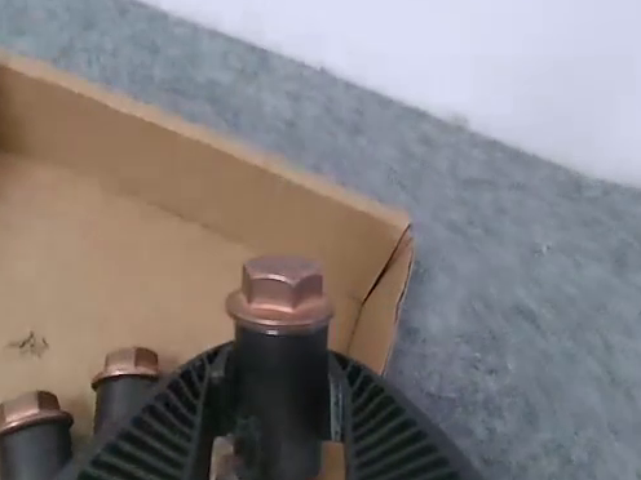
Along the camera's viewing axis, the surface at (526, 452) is 254 millimetres out.
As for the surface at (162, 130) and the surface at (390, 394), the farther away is the surface at (162, 130).
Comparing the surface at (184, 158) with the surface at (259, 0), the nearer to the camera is the surface at (184, 158).
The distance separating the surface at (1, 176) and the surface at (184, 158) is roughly 88 millimetres.
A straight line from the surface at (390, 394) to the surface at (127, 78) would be 266 millimetres long.
